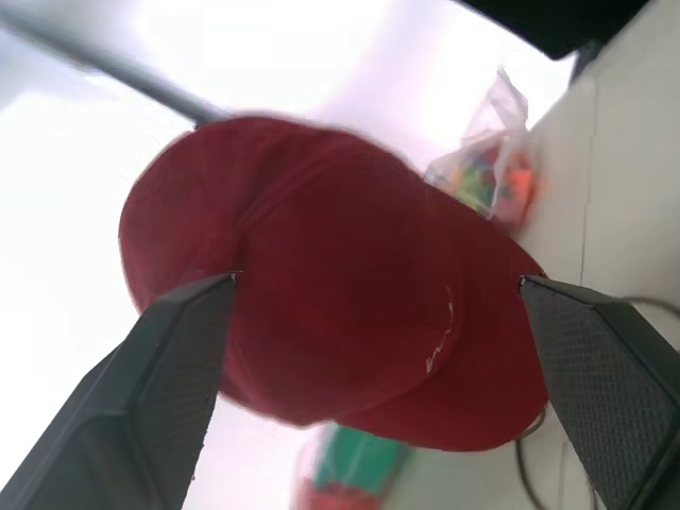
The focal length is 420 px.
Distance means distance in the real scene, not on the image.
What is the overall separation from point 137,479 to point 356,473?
52.6cm

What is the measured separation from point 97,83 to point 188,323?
36.78 inches

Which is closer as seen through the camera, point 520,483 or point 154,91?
point 520,483

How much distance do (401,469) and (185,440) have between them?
523 millimetres

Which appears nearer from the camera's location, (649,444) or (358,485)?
(649,444)

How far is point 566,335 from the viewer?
3.34 inches

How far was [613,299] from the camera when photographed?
8.0 centimetres

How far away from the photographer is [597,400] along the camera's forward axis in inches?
2.94

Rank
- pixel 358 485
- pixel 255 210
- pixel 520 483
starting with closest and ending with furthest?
pixel 255 210 < pixel 520 483 < pixel 358 485

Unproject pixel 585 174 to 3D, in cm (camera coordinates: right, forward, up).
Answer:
(25.6, 43.4, 8.6)

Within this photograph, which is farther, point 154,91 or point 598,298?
point 154,91

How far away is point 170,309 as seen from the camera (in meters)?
0.07

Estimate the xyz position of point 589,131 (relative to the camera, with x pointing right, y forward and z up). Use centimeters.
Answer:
(28.1, 46.9, 14.3)

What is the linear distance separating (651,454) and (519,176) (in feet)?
1.76

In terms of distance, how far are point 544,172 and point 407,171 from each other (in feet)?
1.40

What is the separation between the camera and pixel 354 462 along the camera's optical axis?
521mm

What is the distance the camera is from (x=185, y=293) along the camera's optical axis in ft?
0.26

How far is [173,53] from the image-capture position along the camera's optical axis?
2.796ft

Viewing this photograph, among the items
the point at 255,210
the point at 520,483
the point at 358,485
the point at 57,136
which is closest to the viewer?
the point at 255,210

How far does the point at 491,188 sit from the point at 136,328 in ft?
1.79

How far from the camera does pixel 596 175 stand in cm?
41.4

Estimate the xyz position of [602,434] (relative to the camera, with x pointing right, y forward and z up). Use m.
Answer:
(0.046, 0.073, -0.031)

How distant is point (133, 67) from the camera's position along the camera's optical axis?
2.774 ft
